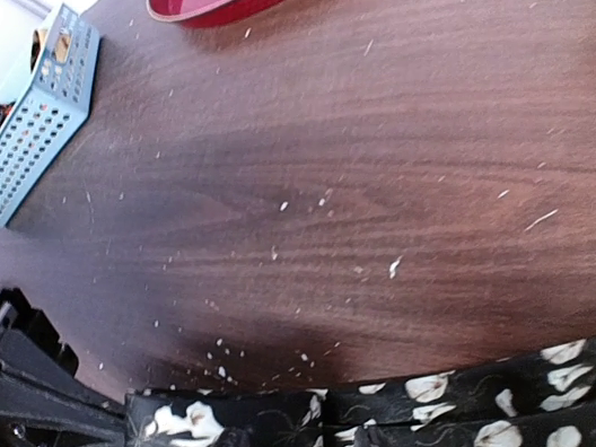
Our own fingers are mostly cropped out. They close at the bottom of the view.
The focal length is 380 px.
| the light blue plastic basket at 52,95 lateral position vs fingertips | 0.25 m to the left |
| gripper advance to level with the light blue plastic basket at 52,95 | 0.29 m |
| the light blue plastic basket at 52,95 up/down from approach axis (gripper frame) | 0.10 m up |
